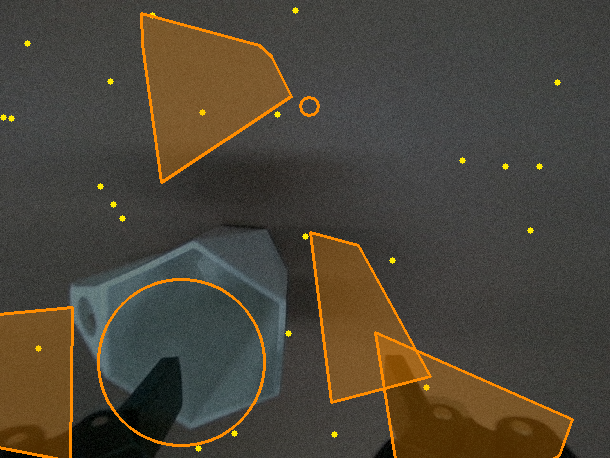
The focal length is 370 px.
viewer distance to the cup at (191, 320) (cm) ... 22.1
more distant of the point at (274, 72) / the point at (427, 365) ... point at (427, 365)
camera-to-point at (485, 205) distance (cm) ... 24.5
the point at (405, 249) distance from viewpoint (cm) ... 25.3
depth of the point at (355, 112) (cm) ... 23.5
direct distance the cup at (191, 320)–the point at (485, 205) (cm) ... 20.3
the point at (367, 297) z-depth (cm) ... 26.1
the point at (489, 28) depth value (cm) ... 22.2
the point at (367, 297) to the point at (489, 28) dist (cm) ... 18.7
